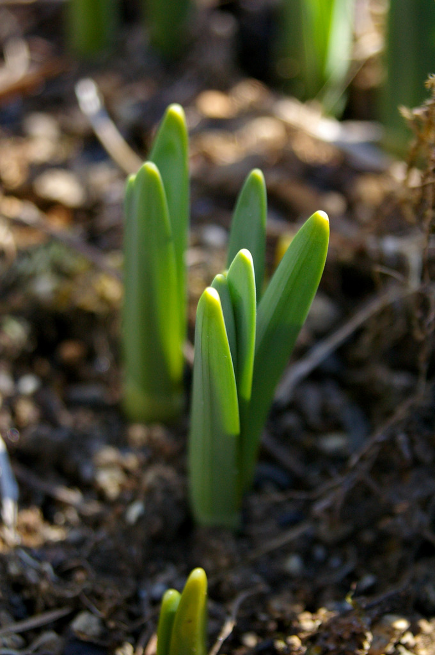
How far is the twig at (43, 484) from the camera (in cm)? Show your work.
Edge pixels: (14, 471), (82, 502)
True size: about 2.2 cm
Apparent size = sqrt((82 - 14)^2 + (502 - 471)^2) = 75 px
Focal length: about 2170 px
Depth = focal length * true size / apparent size = 2170 * 2.2 / 75 = 63.7 cm
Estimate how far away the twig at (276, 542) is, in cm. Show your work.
Edge pixels: (247, 557), (311, 523)
True size: about 2.1 cm
Apparent size = sqrt((311 - 247)^2 + (557 - 523)^2) = 72 px
Depth = focal length * true size / apparent size = 2170 * 2.1 / 72 = 63.3 cm
